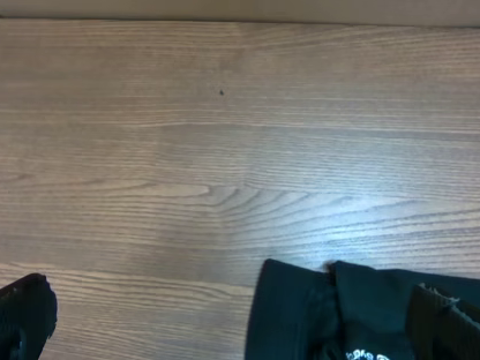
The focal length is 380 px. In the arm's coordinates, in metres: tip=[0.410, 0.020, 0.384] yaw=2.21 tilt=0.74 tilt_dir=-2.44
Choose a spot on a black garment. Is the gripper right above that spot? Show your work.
Black garment: at (328, 316)
Going straight down, the gripper lands at: (246, 275)
Offset right in the picture ≈ 0.096 m
Offset up in the picture ≈ -0.045 m
Picture right, in the arm's axes = (cos(yaw), sin(yaw)) = (cos(2.21), sin(2.21)) = (-0.597, 0.803)
Picture up, in the arm's axes = (-sin(yaw), cos(yaw)) = (-0.803, -0.597)
Move = offset right * picture right + offset up * picture up = 0.096 * (-0.597, 0.803) + (-0.045) * (-0.803, -0.597) = (-0.021, 0.104) m
Goal = tip + move = (0.410, 0.020) + (-0.021, 0.104) = (0.389, 0.124) m
Distance to move = sqrt((-0.021)^2 + 0.104^2) = 0.106 m
Lined up (within 0.02 m)? 0.106 >= 0.02, so no
